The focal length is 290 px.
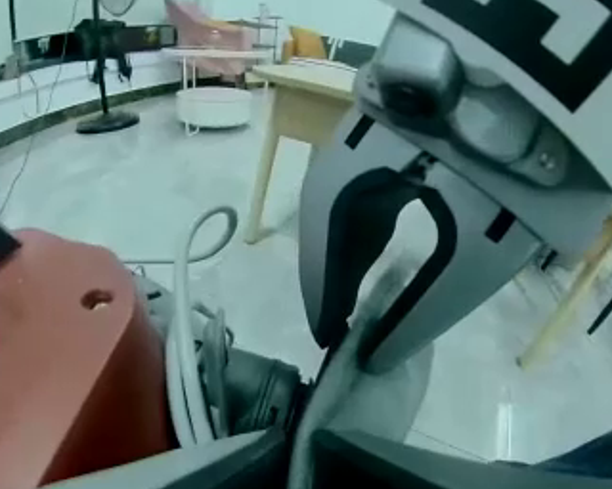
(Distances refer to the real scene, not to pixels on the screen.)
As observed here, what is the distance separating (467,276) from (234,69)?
2.89 meters

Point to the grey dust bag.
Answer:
[347,381]

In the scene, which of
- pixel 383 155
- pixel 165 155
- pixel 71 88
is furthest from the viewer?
pixel 71 88

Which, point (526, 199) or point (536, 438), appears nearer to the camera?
point (526, 199)

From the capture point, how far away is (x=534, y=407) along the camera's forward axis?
1.787 feet

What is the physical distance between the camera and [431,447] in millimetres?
455

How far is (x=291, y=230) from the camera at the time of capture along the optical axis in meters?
0.94

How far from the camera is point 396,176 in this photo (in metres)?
0.12

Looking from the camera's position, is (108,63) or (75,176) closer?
(75,176)

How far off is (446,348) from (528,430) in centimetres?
29.0

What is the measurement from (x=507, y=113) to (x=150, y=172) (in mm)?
1296

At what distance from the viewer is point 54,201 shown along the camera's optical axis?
0.88 meters

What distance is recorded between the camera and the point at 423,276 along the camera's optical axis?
116 millimetres

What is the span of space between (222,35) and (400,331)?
264.5 cm

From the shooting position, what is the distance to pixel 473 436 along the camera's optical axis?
1.579 ft

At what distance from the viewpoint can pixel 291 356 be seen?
572mm

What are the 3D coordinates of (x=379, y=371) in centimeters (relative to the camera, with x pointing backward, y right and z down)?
(-13.1, 3.7, 6.2)

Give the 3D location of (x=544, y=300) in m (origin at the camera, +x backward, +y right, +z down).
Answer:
(-0.888, 0.888, 0.182)
